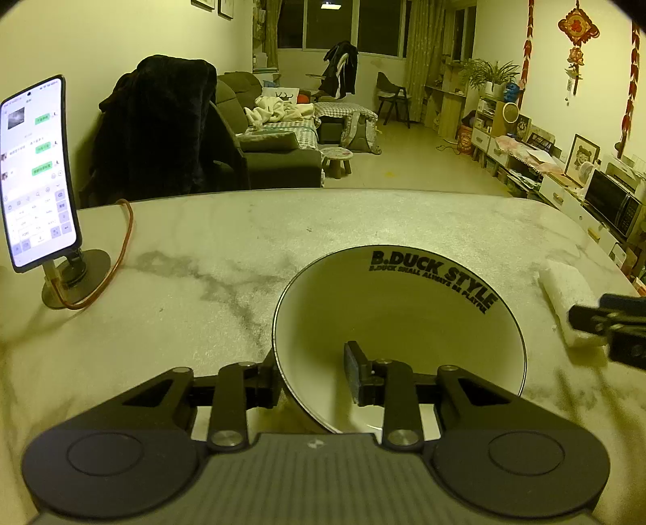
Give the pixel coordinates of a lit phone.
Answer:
(36, 174)

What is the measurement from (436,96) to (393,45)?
1094 millimetres

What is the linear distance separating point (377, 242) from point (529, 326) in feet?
0.543

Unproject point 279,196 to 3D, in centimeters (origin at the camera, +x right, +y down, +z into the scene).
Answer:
(-4.4, -10.1, 35.8)

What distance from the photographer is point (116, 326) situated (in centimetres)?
19.7

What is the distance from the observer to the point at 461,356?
0.150 metres

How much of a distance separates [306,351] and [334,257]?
51 mm

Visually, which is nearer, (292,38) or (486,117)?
(486,117)

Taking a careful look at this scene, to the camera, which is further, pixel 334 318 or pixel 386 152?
pixel 386 152

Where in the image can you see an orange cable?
(124, 247)

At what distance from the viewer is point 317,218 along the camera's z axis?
0.318 meters

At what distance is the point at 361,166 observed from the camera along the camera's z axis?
8.063 feet

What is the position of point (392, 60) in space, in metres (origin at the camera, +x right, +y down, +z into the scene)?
(1.177, -3.348, 3.598)

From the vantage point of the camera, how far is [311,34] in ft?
11.153

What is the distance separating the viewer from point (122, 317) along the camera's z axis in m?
0.205

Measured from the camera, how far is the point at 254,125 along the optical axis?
6.309 ft

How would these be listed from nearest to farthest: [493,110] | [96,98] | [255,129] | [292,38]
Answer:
[96,98] → [255,129] → [493,110] → [292,38]

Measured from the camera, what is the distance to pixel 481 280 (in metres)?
0.146

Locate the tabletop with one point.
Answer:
(363, 218)

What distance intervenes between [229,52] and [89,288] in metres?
3.115
